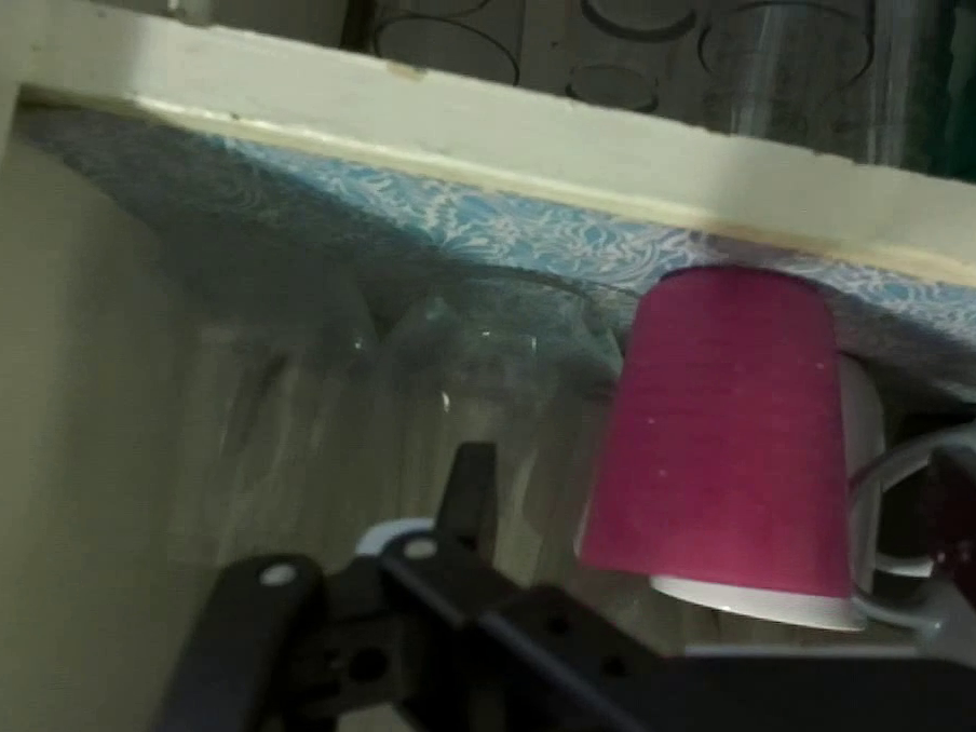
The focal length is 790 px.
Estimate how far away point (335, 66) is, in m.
0.178
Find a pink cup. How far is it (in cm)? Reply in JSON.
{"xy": [717, 519], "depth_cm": 19.2}
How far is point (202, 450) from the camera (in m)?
0.259
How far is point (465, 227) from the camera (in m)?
0.220
